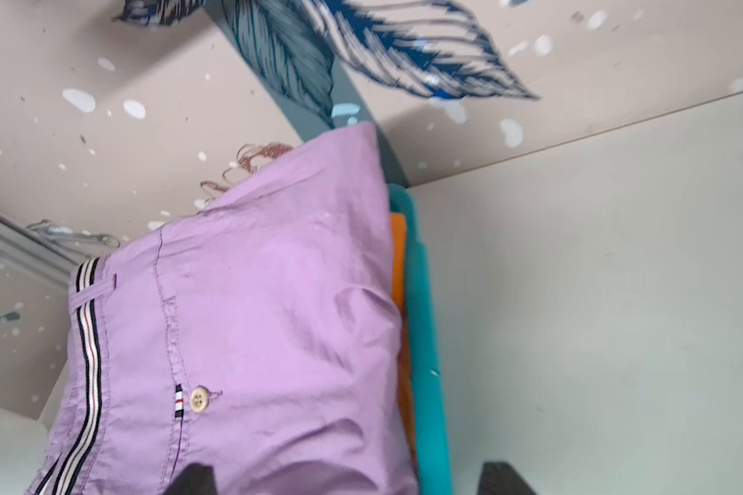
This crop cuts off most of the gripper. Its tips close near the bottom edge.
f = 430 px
(1) Would you say the cloth at pixel (246, 306) is left or right of the gripper?
Solution: Left
(2) L/R offset to the button at pixel (199, 398) from the tips (inches)?
Solution: Left: 3.8 inches
(3) How deep is the button at pixel (199, 398) relative to the fingertips, in the gripper's pointing direction (inches)?
Solution: 5.7 inches
(4) how far forward must the claw go to be level with the cloth at pixel (246, 306)
Answer in inches.
Solution: 6.7 inches
